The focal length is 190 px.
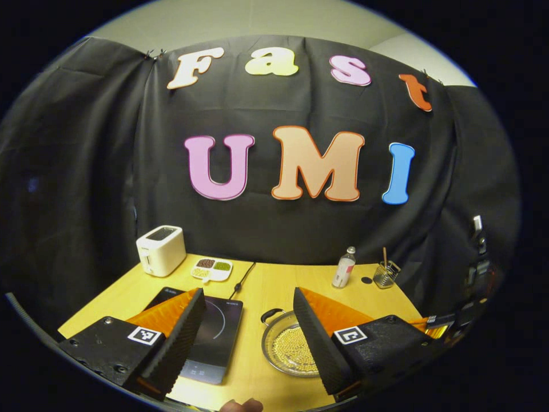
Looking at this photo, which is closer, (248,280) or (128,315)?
(128,315)

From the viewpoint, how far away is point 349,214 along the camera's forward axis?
68.9 cm

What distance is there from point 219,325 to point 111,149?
84.8cm

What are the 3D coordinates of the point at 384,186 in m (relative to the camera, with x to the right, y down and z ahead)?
(0.458, -0.093, 0.659)

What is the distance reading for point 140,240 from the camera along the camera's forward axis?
0.493m

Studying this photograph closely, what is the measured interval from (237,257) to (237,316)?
1.219ft

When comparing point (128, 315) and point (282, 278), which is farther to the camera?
point (282, 278)

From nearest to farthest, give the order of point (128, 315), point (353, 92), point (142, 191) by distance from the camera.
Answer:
1. point (128, 315)
2. point (353, 92)
3. point (142, 191)

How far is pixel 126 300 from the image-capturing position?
1.119ft

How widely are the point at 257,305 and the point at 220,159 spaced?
58.6cm

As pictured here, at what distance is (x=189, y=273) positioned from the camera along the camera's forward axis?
58.3 centimetres

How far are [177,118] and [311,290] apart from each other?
0.918 m

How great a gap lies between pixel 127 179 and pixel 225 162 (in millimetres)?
486

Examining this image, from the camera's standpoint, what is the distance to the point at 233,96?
22.81 inches

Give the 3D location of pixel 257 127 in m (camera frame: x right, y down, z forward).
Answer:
(-0.053, -0.327, 0.611)

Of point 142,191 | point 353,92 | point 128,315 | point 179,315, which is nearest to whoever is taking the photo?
point 179,315

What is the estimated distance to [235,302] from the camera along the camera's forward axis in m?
0.428

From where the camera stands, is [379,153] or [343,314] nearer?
[343,314]

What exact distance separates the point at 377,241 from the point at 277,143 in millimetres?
625

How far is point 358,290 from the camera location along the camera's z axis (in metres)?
0.565

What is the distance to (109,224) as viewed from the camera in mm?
546

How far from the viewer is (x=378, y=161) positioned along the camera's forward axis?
0.632 meters

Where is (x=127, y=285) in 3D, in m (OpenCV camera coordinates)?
(-0.477, 0.306, 0.406)
